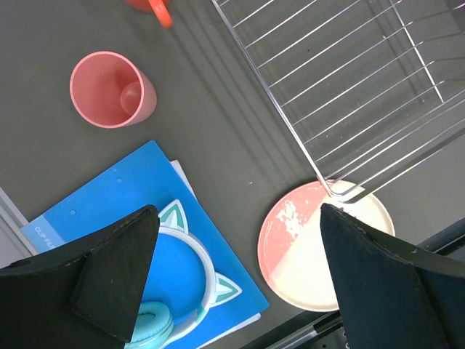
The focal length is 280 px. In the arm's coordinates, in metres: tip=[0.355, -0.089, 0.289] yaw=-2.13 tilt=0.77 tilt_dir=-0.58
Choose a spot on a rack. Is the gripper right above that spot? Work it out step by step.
Rack: pixel (349, 87)
Spot straight below the gripper: (238, 168)
Gap right in the image: about 0.160 m
Gap up in the image: about 0.114 m
Image right, in the arm's axes = (cos(yaw), sin(yaw)) = (cos(-2.13), sin(-2.13)) = (-0.531, -0.848)
Image up, in the arm's axes = (-sin(yaw), cos(yaw)) = (0.848, -0.531)
Move = gap right * image right + gap up * image up = 0.160 * (-0.531, -0.848) + 0.114 * (0.848, -0.531) = (0.012, -0.196) m
Target = tip + move = (0.355, -0.089) + (0.012, -0.196) = (0.367, -0.285) m
Distance to move = sqrt(0.012^2 + (-0.196)^2) = 0.196 m
Lined up (within 0.02 m)? 0.196 >= 0.02, so no
